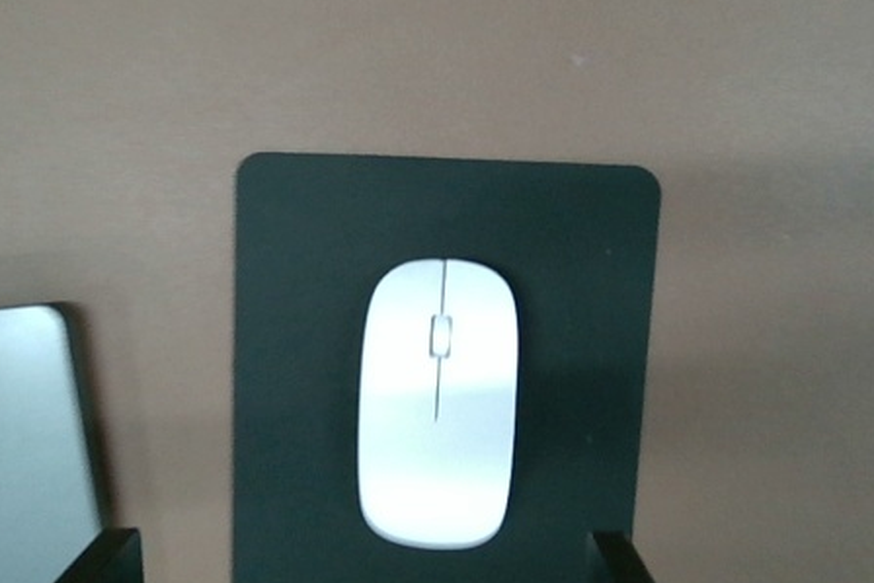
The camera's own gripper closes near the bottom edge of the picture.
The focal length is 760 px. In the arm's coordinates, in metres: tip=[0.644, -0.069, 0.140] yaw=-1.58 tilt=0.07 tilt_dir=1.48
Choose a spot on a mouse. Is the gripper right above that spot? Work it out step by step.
Mouse: at (437, 383)
Spot straight below the gripper: (409, 421)
Error right in the picture: about 0.011 m
Error up in the picture: about 0.015 m
Picture right, in the arm's axes = (cos(yaw), sin(yaw)) = (cos(-1.58), sin(-1.58)) = (-0.009, -1.000)
Picture up, in the arm's axes = (-sin(yaw), cos(yaw)) = (1.000, -0.009)
Move = error right * picture right + error up * picture up = 0.011 * (-0.009, -1.000) + 0.015 * (1.000, -0.009) = (0.015, -0.011) m
Target = tip + move = (0.644, -0.069) + (0.015, -0.011) = (0.659, -0.080) m
Length of the move = sqrt(0.015^2 + (-0.011)^2) = 0.019 m
Lined up (within 0.02 m)? 0.019 < 0.02, so yes
